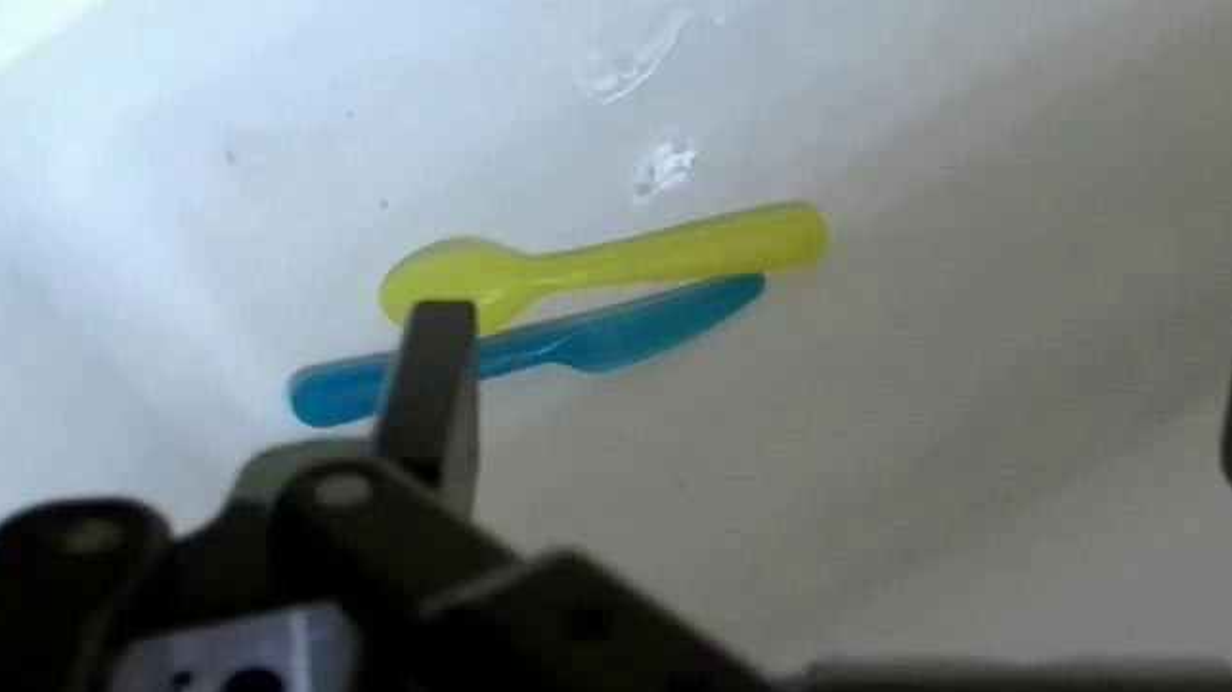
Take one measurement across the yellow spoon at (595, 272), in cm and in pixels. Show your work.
Real size ≈ 15.9 cm
Edges: (379, 296), (824, 247)
Size in pixels = √((824 − 379)² + (296 − 247)²) = 448 px
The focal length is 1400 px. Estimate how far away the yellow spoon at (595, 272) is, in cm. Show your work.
Distance = focal length × real size ÷ size in pixels = 1400 × 15.9 ÷ 448 = 49.7 cm
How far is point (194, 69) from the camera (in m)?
0.439
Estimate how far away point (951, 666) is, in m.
0.572
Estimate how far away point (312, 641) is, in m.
0.113
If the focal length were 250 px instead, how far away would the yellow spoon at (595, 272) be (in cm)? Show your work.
Distance = focal length × real size ÷ size in pixels = 250 × 15.9 ÷ 448 = 8.9 cm
